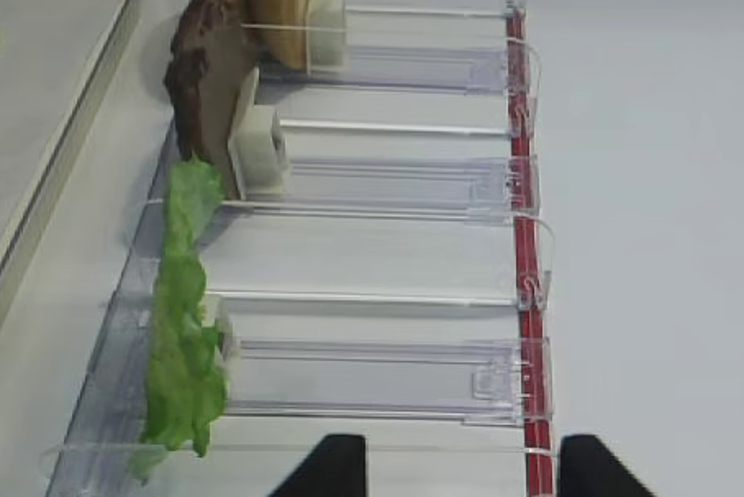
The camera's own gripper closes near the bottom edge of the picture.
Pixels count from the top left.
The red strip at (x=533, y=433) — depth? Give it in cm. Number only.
32.3

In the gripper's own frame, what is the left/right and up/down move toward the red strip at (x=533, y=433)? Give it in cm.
2.8 to the right, then 9.7 down

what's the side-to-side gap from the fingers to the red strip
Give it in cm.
2.8 to the right

